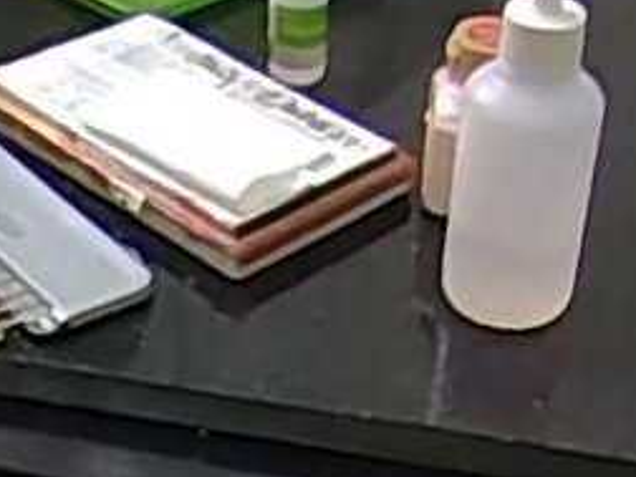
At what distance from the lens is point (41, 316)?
0.554 meters

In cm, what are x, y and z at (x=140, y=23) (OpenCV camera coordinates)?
(-7.4, -9.0, 68.3)

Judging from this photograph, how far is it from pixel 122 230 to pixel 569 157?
0.177 meters

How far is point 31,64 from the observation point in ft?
2.143

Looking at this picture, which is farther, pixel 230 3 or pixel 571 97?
pixel 230 3

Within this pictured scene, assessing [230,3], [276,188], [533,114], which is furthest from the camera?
[230,3]

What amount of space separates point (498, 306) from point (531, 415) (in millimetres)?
52

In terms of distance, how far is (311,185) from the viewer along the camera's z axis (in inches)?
23.48

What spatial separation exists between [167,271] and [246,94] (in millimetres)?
96

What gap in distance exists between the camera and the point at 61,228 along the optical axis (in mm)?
594

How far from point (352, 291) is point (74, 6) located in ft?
0.820

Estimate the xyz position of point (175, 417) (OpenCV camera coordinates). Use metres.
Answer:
(-0.048, 0.061, 0.541)

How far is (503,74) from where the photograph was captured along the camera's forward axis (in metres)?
0.519

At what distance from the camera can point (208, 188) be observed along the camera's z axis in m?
0.586

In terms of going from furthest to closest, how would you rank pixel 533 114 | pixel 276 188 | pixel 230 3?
pixel 230 3 → pixel 276 188 → pixel 533 114

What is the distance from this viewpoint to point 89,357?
21.53 inches

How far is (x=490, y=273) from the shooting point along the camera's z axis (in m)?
0.551

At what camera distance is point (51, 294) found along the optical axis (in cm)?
56.0

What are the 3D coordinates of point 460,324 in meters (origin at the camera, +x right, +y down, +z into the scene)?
(0.050, 0.030, 0.561)

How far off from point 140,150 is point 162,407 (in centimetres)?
11.2

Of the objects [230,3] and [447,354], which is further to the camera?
[230,3]

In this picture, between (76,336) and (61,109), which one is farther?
(61,109)

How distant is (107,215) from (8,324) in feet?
0.248
